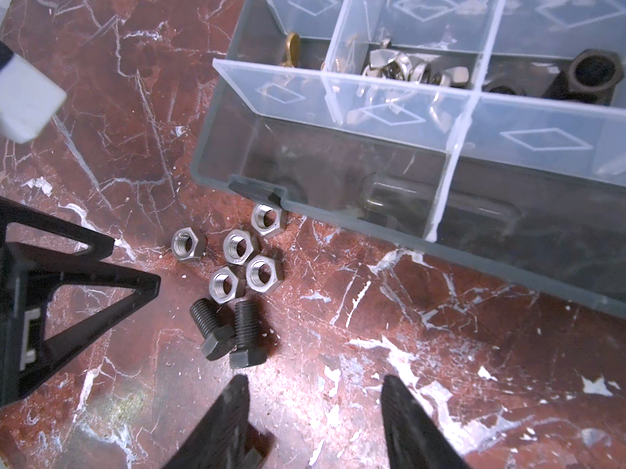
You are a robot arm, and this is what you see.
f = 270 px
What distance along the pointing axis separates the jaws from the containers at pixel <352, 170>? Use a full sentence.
To be level with the containers at pixel <352, 170>, the gripper must still advance 12.6 centimetres.

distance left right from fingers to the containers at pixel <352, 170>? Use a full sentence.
To line the gripper up with the containers at pixel <352, 170>, it needs to move 3.1 centimetres to the right.

